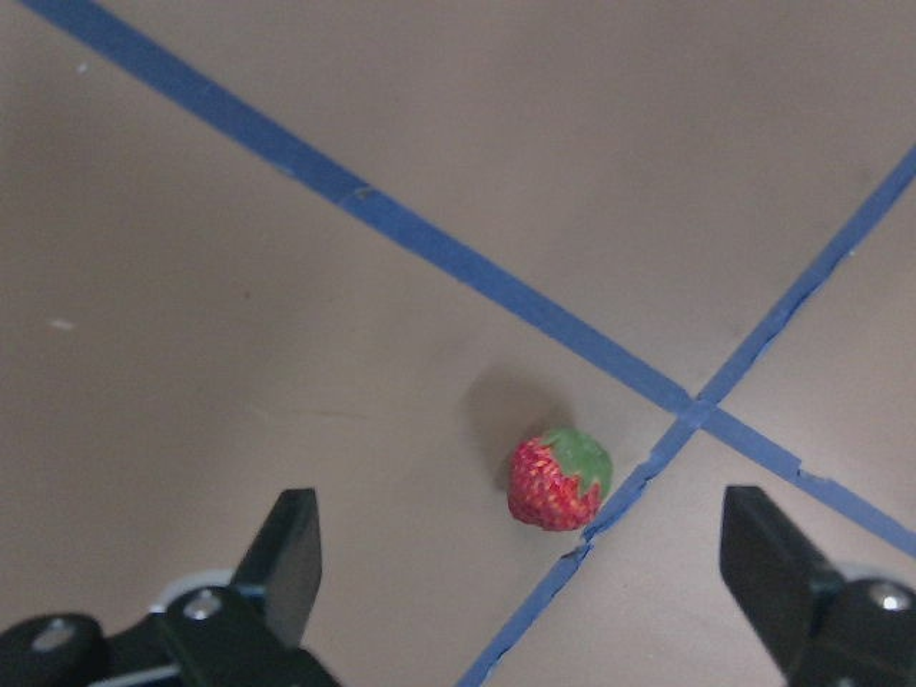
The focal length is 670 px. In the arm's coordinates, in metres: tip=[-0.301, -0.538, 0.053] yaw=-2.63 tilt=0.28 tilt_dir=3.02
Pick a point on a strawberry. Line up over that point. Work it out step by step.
Strawberry: at (558, 480)
Spot straight below the gripper: (465, 394)
Offset right in the picture ≈ 0.024 m
Offset up in the picture ≈ -0.021 m
Picture right, in the arm's axes = (cos(yaw), sin(yaw)) = (cos(-2.63), sin(-2.63)) = (-0.872, -0.490)
Picture up, in the arm's axes = (-sin(yaw), cos(yaw)) = (0.490, -0.872)
Move = offset right × picture right + offset up × picture up = 0.024 × (-0.872, -0.490) + (-0.021) × (0.490, -0.872) = (-0.031, 0.007) m
Target = tip + move = (-0.301, -0.538) + (-0.031, 0.007) = (-0.332, -0.531) m
Distance to move = √((-0.031)² + 0.007²) = 0.032 m
Lined up before moving (within 0.02 m)? 0.032 ≥ 0.02, so no
